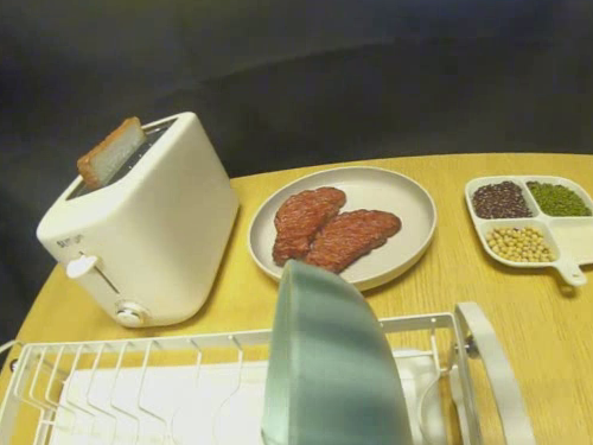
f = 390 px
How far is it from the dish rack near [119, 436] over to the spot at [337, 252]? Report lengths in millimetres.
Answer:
It comes to 287 millimeters.
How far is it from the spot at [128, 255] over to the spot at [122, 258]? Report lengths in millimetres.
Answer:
It comes to 6 millimeters.
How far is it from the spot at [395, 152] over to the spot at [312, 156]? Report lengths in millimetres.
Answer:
It comes to 135 millimeters.
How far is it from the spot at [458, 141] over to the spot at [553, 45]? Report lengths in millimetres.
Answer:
It comes to 264 millimeters.
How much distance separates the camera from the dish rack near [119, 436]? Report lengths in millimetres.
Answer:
Roughly 268 millimeters from the viewpoint.
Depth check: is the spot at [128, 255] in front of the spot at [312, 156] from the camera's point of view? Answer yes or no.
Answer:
yes
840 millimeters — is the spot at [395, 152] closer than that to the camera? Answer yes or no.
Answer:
yes
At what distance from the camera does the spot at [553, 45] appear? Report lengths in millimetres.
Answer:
Roughly 460 millimeters.
